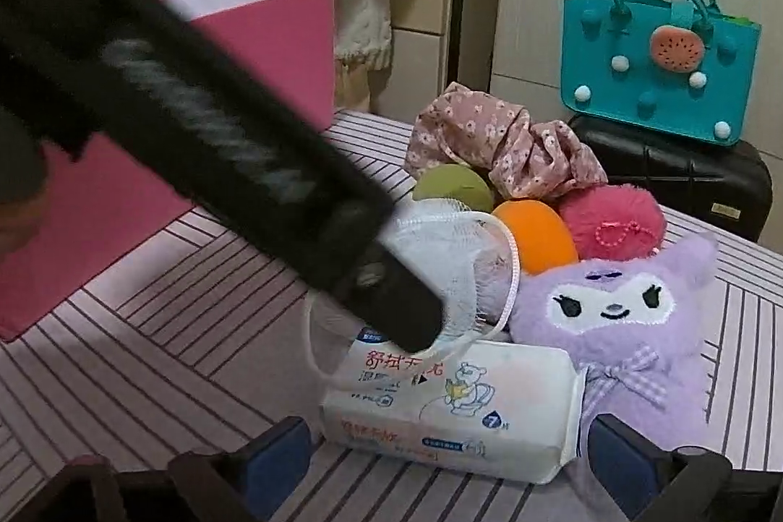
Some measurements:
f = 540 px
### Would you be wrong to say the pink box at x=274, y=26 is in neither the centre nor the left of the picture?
yes

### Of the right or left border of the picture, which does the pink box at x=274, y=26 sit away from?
right

